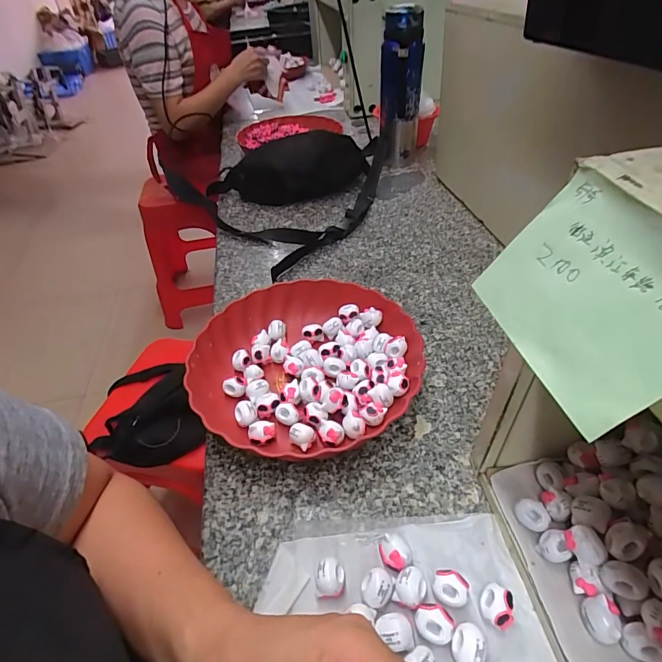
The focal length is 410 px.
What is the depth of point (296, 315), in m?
0.43
